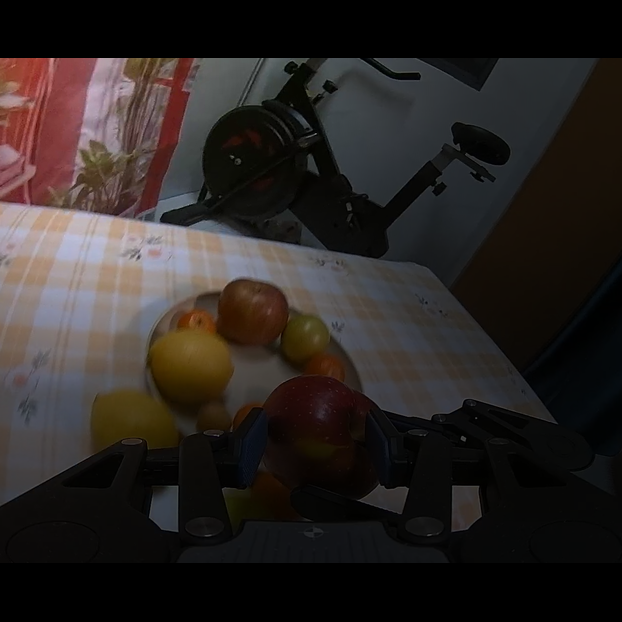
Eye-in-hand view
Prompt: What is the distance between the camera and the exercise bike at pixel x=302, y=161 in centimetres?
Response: Approximately 129.4 centimetres

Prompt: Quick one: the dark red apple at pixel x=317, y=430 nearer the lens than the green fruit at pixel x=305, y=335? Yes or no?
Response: Yes

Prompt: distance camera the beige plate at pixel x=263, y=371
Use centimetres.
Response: Approximately 33.8 centimetres

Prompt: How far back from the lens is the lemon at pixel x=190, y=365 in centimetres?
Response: Approximately 25.3 centimetres

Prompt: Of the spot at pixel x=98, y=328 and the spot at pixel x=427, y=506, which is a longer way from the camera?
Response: The spot at pixel x=98, y=328

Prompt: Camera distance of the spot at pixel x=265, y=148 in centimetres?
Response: Approximately 129.7 centimetres

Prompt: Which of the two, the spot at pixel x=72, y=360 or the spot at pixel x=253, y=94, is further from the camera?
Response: The spot at pixel x=253, y=94

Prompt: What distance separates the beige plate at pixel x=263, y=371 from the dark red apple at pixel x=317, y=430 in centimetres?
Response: Approximately 20.4 centimetres

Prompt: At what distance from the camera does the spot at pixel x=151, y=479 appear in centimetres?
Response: Approximately 8.7 centimetres

